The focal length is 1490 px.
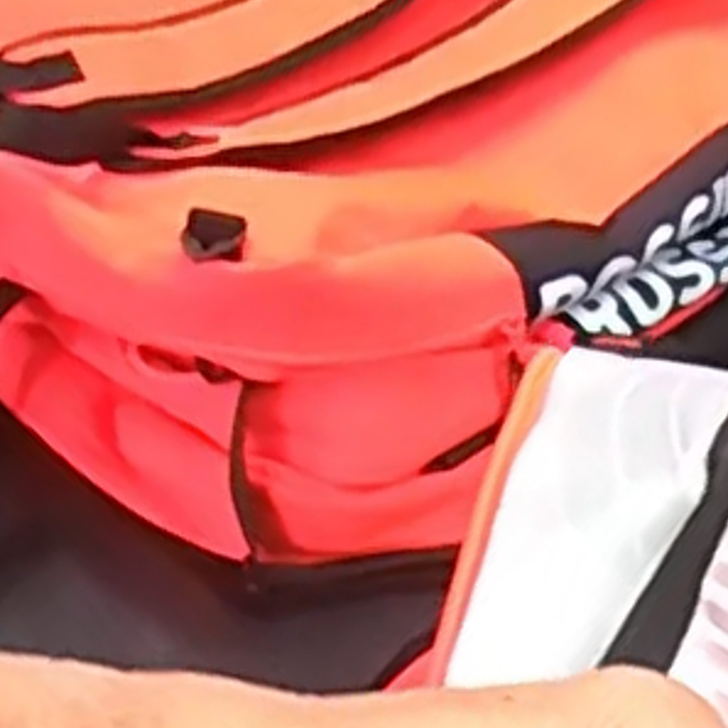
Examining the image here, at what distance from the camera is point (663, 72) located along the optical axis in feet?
2.488

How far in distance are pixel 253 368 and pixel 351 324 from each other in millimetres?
46

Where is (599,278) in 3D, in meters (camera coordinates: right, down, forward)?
(0.100, -0.036, 0.631)

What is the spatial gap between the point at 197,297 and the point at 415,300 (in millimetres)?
86

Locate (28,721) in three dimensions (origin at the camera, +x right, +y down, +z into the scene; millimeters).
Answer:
(-45, 48, 197)

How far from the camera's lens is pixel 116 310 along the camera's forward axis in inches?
28.28

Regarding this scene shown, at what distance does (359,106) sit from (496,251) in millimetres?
198

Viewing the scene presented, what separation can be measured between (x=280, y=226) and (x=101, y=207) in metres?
0.092

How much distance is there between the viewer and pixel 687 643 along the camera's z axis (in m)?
0.267

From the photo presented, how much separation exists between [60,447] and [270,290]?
6.69 inches

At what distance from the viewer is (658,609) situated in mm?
268

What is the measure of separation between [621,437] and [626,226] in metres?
0.348

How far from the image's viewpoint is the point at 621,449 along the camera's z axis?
1.038ft

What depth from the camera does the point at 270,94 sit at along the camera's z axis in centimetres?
75.7

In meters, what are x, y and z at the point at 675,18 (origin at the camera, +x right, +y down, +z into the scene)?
(0.160, -0.177, 0.769)

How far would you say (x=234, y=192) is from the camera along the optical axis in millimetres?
614

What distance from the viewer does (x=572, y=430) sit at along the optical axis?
323 millimetres

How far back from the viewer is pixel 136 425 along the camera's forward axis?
0.714m
